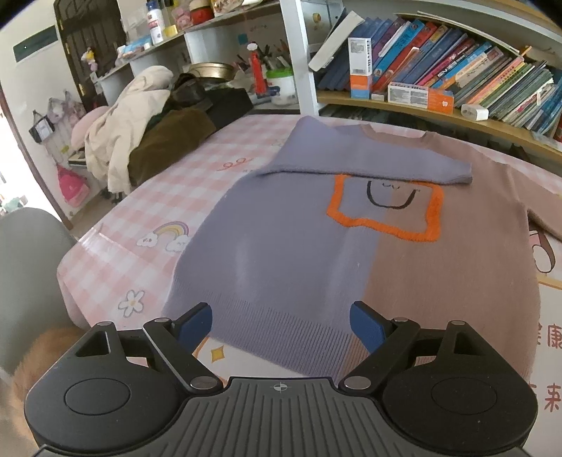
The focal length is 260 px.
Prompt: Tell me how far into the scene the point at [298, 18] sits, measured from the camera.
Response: around 390 mm

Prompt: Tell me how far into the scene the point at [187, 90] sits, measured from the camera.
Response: around 520 mm

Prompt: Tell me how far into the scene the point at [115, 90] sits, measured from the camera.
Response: around 995 mm

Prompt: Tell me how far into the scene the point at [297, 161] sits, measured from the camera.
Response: around 371 mm

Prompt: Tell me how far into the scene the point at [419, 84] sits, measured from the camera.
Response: around 438 mm

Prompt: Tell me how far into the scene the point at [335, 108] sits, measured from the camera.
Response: around 588 mm

